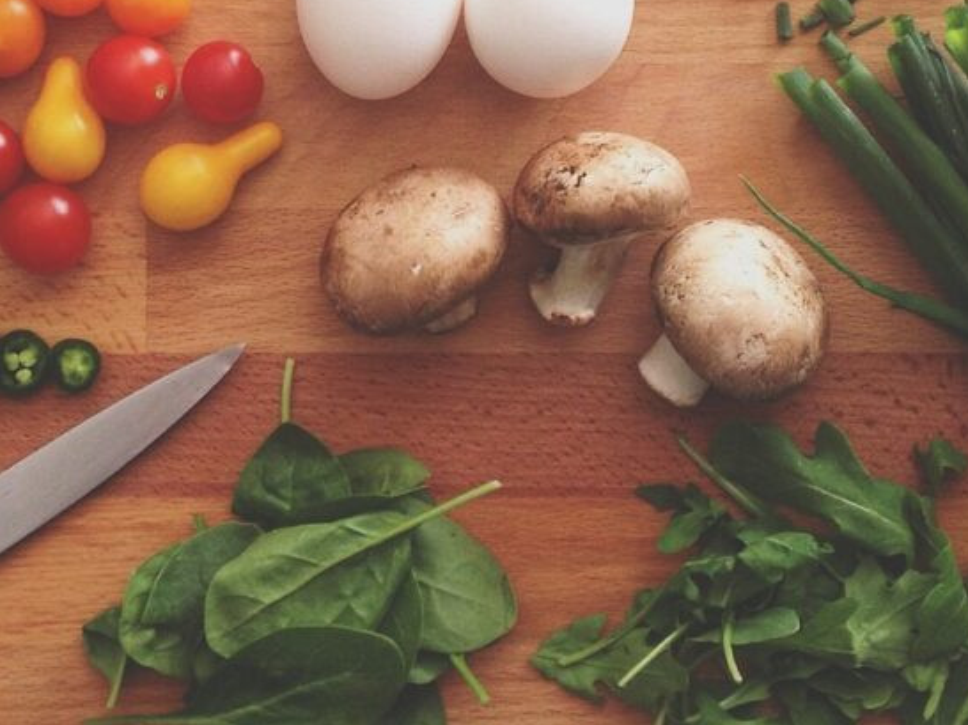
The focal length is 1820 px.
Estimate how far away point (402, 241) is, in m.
0.469
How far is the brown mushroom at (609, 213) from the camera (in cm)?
46.4
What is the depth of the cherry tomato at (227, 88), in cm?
48.5
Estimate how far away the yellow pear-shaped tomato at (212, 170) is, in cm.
48.7
